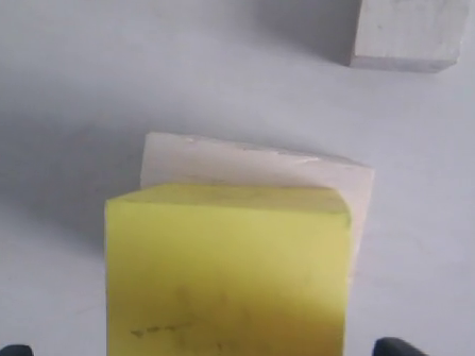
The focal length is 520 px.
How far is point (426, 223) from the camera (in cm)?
24.8
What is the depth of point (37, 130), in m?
0.286
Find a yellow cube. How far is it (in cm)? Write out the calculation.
Position in the image: (227, 275)
Endpoints: (108, 312), (345, 318)
Apparent span = √((345 - 108)² + (318 - 312)²) = 237 px
True span ≈ 5.9 cm
Distance from the camera = focal length · true span / apparent span = 520 · 5.9 / 237 = 12.9 cm
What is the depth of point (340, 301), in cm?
12.3
